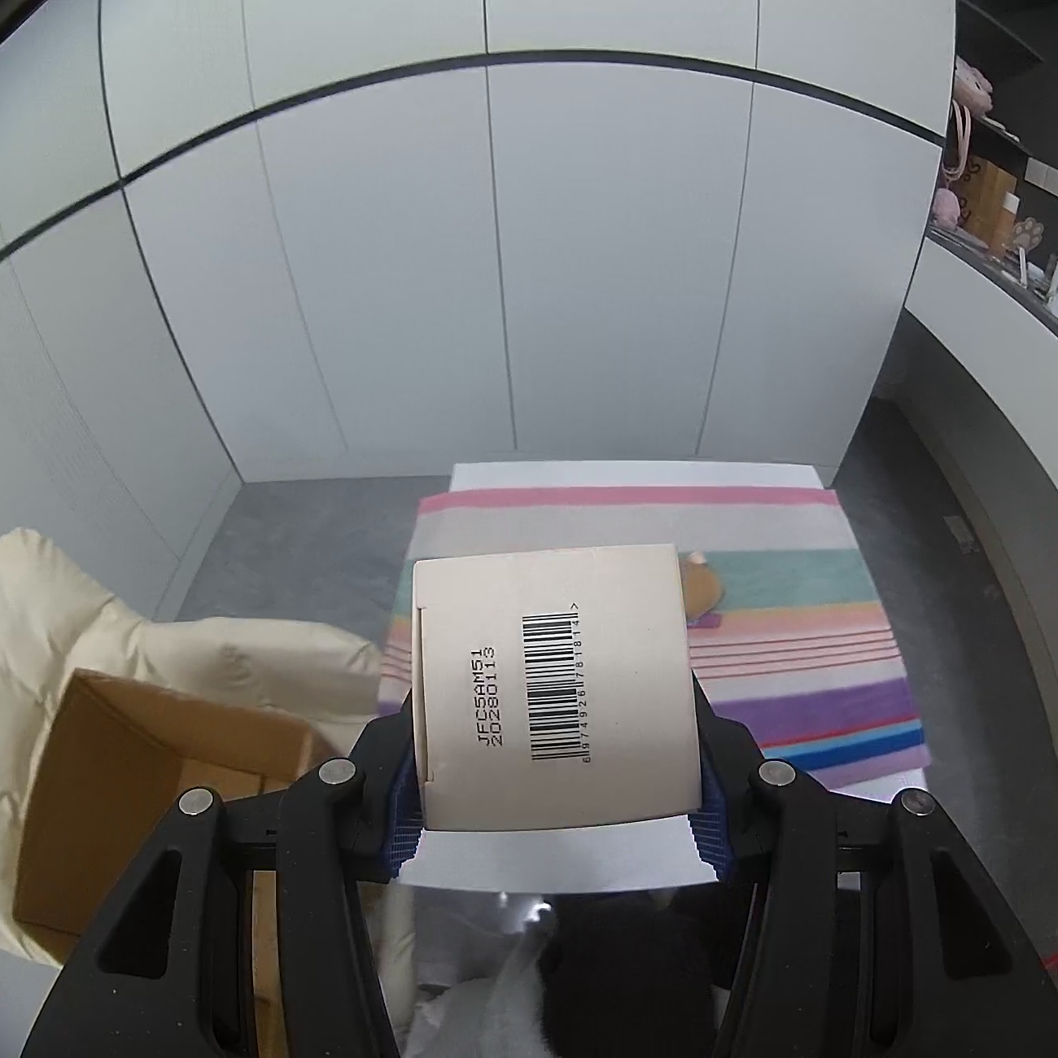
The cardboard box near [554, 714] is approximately 5.2 centimeters in width.
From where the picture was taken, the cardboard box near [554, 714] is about 8.6 centimeters away.
